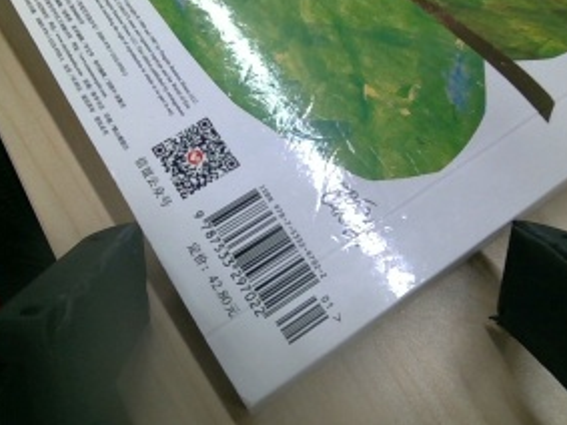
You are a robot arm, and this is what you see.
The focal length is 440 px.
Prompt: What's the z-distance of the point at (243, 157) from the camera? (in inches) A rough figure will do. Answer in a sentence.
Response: The point at (243, 157) is at a depth of 4 inches.

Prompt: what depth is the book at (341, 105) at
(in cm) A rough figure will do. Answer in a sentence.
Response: In this image, the depth of the book at (341, 105) is roughly 11 centimeters.

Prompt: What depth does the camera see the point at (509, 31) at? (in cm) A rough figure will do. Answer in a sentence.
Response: The camera sees the point at (509, 31) at a depth of 12 centimeters.

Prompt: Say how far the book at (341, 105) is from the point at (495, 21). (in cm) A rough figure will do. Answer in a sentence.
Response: From the book at (341, 105) to the point at (495, 21) it is 5 centimeters.

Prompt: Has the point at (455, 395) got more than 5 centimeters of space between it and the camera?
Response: yes

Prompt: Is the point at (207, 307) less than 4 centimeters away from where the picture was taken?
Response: no

